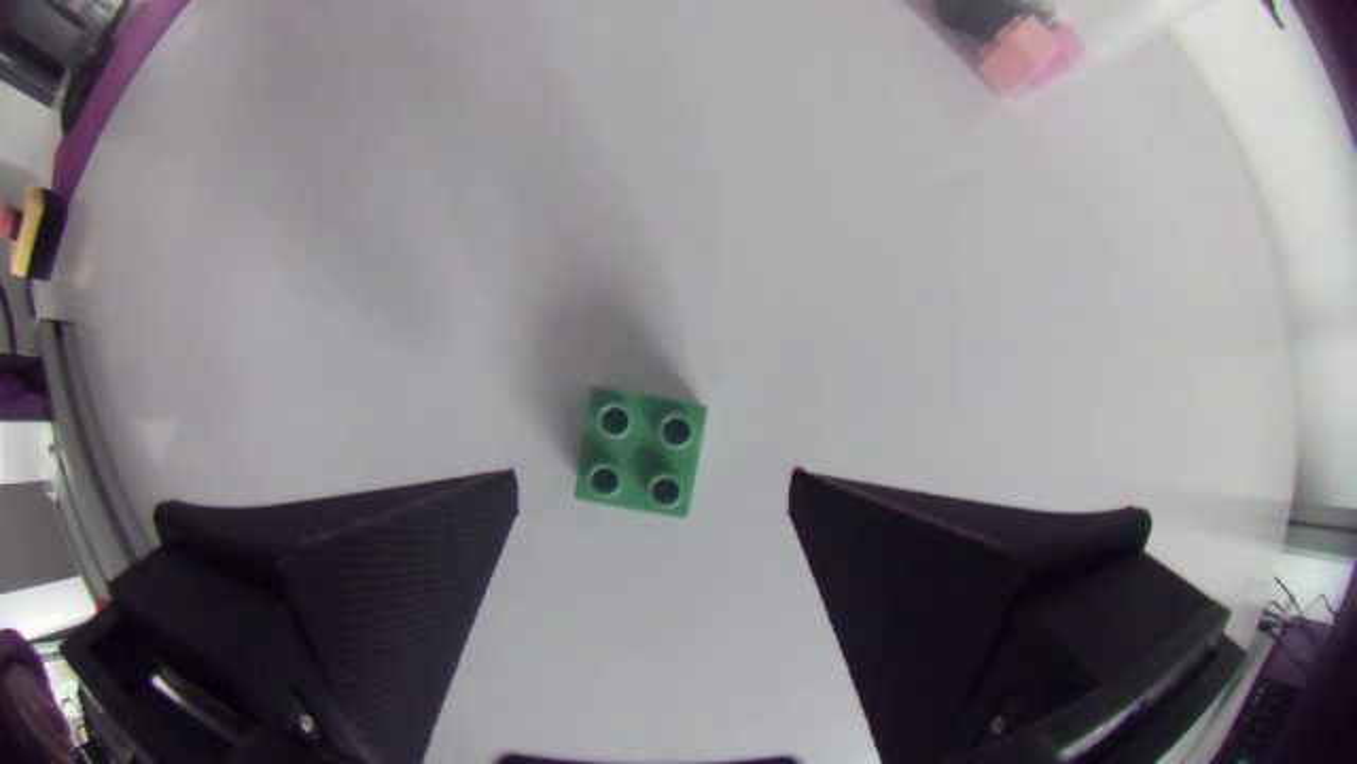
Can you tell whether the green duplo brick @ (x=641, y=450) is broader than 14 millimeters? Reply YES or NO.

YES

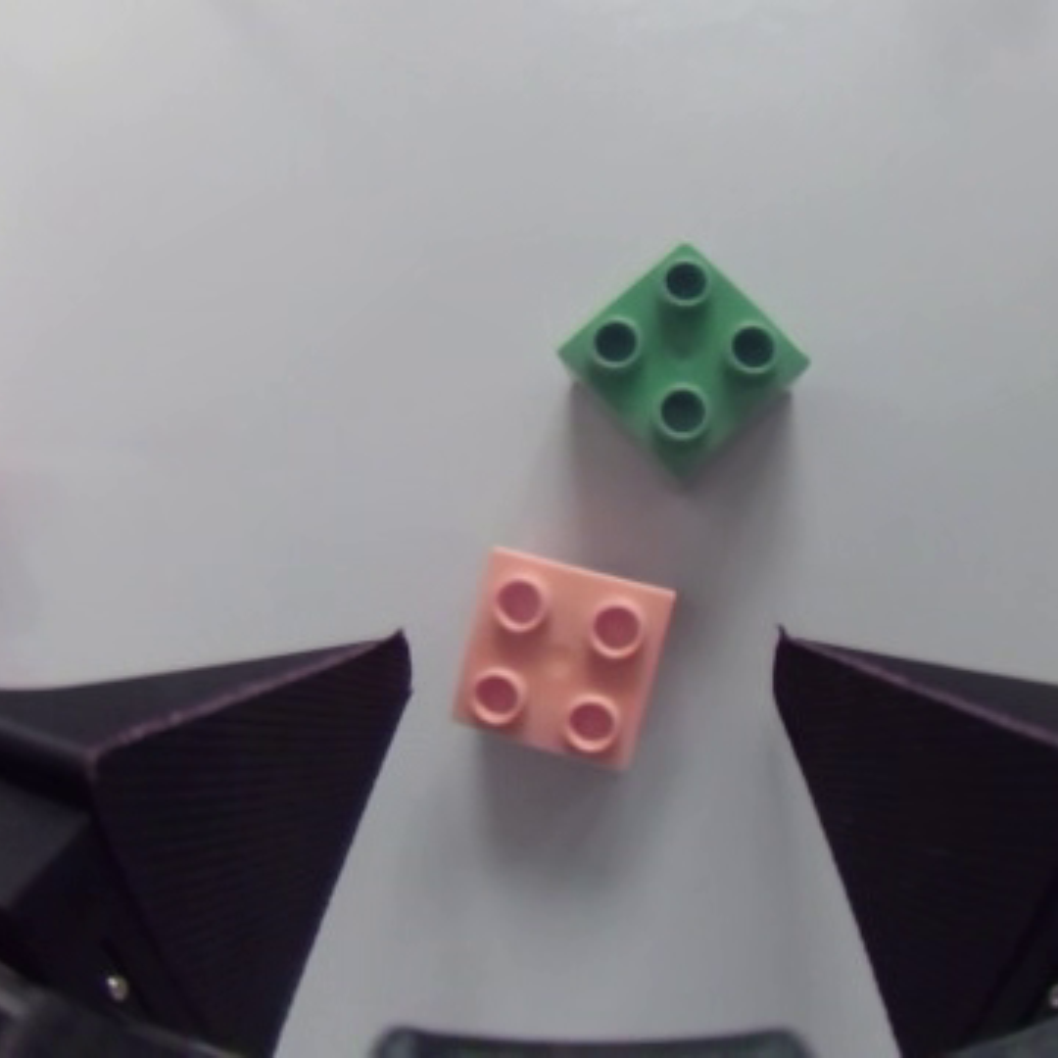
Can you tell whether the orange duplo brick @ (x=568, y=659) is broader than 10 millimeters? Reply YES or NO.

YES

